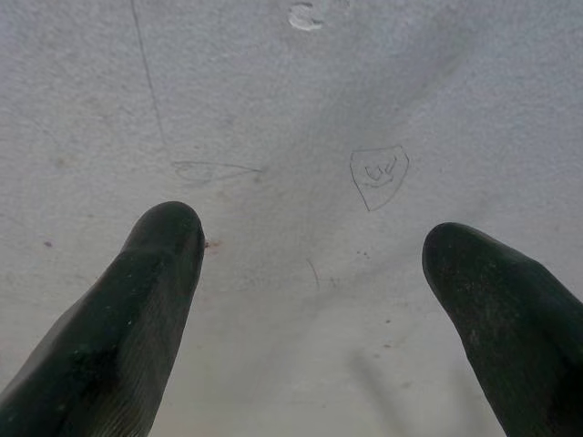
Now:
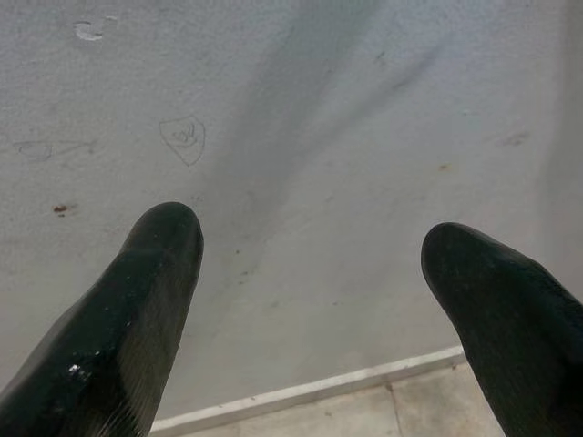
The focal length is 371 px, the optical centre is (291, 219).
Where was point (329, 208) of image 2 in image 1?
hidden
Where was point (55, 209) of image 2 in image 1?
hidden
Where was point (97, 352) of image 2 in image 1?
on the gripper
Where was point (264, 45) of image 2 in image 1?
[541, 51]
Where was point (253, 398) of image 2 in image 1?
out of view
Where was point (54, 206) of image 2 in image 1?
hidden
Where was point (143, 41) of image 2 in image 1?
[373, 34]
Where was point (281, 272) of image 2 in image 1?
[431, 351]
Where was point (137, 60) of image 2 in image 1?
[355, 62]
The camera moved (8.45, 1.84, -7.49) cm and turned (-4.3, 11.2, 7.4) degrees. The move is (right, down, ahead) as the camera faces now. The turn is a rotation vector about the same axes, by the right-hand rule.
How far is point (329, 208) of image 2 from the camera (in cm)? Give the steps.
In image 1: hidden, so can't triangulate
Estimated depth ~ 38.4 cm
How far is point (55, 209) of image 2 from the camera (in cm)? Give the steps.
In image 1: hidden, so can't triangulate
Estimated depth ~ 29.6 cm
